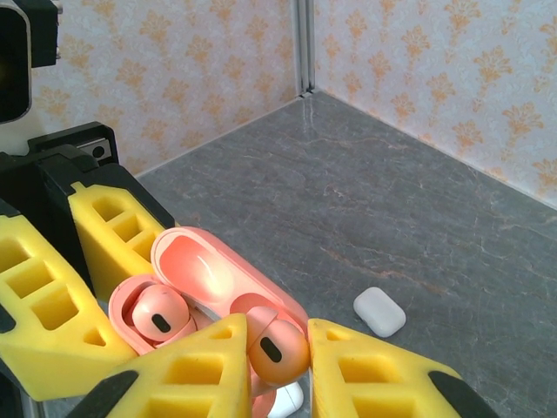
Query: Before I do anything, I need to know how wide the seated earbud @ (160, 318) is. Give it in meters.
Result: 0.015 meters
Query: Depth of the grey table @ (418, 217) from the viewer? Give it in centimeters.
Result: 52.8 centimeters
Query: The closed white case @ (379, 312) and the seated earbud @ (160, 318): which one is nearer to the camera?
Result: The seated earbud
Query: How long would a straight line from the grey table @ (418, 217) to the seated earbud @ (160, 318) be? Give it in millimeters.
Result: 497 millimeters
